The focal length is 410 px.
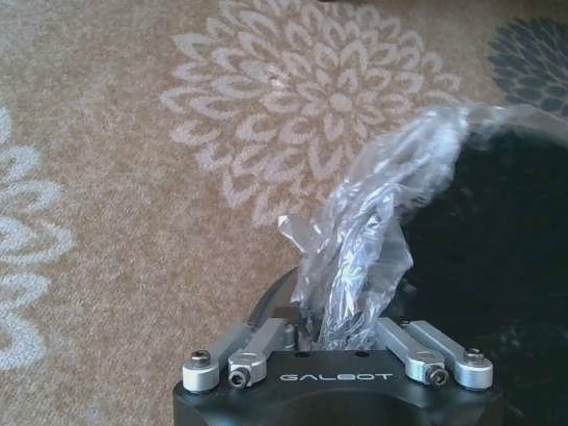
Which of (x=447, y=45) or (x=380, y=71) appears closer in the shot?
(x=380, y=71)

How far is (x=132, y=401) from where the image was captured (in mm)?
345

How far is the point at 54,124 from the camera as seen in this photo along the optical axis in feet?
1.441

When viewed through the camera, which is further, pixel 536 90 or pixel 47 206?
pixel 536 90

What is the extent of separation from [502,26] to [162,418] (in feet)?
2.652

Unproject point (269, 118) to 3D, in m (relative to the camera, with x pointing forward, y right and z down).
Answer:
(0.509, -0.018, -0.116)

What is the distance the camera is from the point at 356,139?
52.8 cm

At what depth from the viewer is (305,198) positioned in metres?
0.472

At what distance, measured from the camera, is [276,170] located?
1.571 ft

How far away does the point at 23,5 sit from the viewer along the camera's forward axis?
1.628 feet

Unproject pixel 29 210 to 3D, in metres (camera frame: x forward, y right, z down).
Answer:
(0.394, -0.241, -0.002)

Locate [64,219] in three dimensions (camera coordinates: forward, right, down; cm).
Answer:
(39.9, -21.0, 0.7)

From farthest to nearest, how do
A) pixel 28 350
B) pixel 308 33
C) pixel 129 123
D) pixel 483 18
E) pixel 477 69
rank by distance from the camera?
pixel 483 18
pixel 477 69
pixel 308 33
pixel 129 123
pixel 28 350

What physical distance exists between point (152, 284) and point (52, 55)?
0.968 ft

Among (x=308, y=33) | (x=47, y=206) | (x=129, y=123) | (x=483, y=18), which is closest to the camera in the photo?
(x=47, y=206)

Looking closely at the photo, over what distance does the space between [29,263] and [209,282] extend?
0.160 m

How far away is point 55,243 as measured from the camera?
0.387 metres

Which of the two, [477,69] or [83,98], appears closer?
[83,98]

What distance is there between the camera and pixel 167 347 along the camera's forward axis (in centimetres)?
36.9

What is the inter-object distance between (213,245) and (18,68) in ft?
0.960

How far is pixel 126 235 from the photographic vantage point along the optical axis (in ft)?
1.331

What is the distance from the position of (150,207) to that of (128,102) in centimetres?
13.5

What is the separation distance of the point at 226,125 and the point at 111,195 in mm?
154
